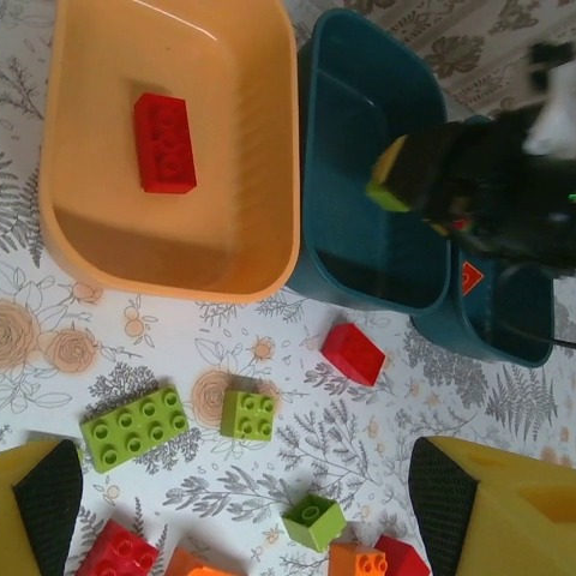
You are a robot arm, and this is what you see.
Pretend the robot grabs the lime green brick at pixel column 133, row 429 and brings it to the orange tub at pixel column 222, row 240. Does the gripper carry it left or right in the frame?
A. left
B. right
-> B.
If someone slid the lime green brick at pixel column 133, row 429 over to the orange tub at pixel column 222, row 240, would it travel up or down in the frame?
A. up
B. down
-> A.
